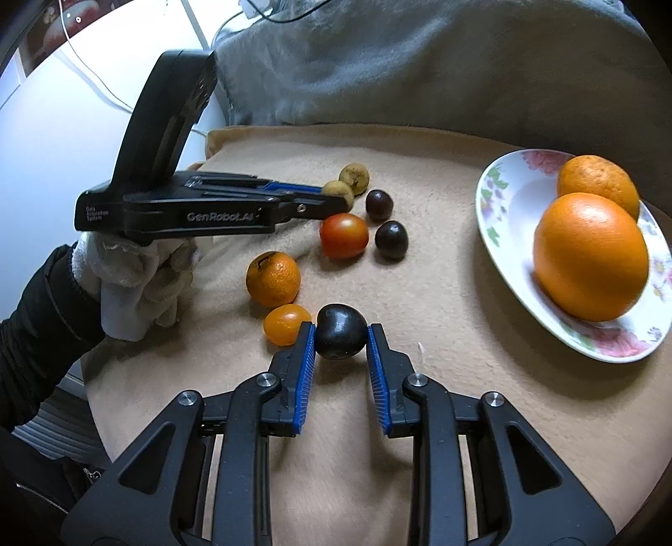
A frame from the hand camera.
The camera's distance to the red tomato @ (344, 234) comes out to 16 cm.
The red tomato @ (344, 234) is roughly 3 cm across.
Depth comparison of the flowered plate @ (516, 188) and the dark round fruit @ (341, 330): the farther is the flowered plate.
